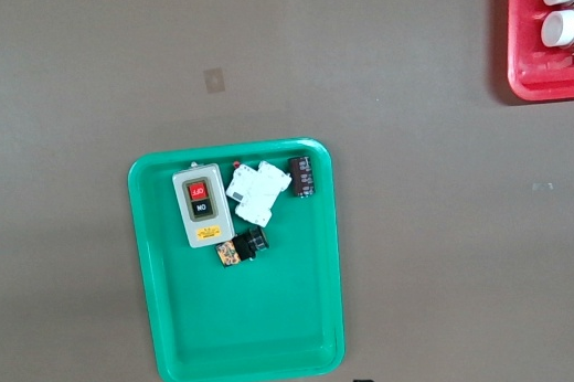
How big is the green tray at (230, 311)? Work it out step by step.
Real span ≈ 33.0 cm
Edges: (227, 145), (253, 381)
Span in pixels = sqrt((253 - 227)^2 + (381 - 145)^2) = 237 px
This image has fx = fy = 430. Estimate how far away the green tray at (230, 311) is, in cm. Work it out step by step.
Depth = focal length * real span / span in pixels = 430 * 33.0 / 237 = 59.9 cm
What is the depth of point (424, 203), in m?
0.594
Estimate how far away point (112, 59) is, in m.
0.544
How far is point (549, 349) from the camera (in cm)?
64.3
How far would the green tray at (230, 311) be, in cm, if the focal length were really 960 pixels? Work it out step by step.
Depth = focal length * real span / span in pixels = 960 * 33.0 / 237 = 133.7 cm
